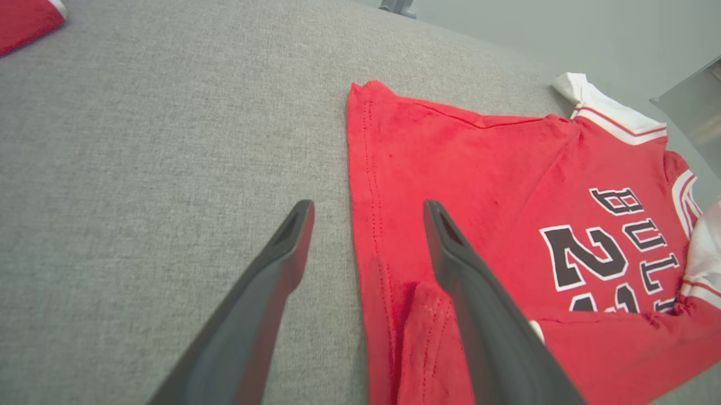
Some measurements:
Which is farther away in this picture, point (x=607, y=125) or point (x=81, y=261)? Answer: Point (x=607, y=125)
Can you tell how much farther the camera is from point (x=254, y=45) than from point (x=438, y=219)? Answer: 0.115 meters
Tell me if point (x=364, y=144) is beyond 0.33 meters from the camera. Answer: No
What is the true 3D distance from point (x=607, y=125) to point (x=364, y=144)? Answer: 0.272 meters
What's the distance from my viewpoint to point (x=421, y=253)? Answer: 0.161 meters
